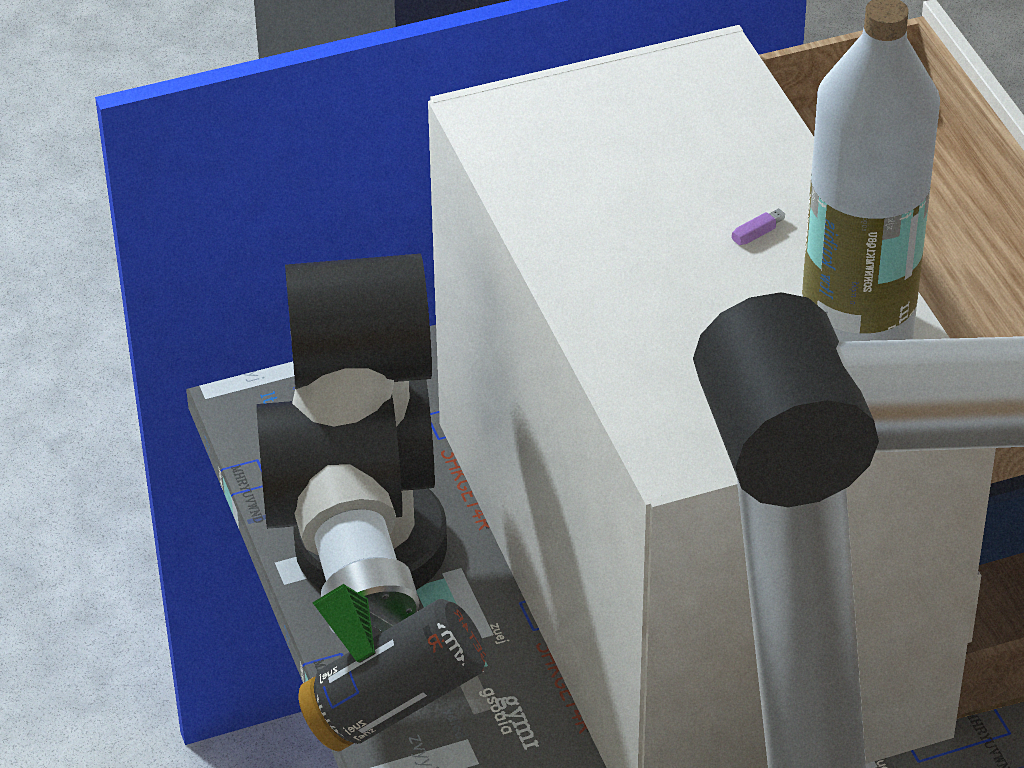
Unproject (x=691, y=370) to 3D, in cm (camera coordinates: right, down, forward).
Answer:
(13.7, -1.0, 232.8)

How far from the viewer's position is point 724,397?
1.956 metres

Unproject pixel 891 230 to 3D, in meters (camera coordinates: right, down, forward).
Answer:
(0.277, -0.112, 2.228)

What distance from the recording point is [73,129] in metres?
4.343

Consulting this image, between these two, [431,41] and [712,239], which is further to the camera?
[431,41]

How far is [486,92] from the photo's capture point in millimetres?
2571

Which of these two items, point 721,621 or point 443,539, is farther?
point 443,539

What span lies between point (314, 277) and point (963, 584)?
57.6cm

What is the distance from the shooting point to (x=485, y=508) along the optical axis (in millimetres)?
2737

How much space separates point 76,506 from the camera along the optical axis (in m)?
3.814

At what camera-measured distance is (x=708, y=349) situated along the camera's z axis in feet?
6.513

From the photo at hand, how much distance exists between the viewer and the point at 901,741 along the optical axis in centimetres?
253.9

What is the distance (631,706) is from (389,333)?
0.356 m

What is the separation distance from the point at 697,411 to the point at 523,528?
35.9 centimetres

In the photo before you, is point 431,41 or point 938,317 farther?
point 431,41

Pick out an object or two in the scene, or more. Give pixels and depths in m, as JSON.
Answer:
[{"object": "plug", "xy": [757, 227], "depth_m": 2.429}, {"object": "jar", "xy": [393, 676], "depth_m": 2.356}]

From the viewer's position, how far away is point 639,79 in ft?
8.471

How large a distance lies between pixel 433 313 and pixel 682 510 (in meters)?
1.009
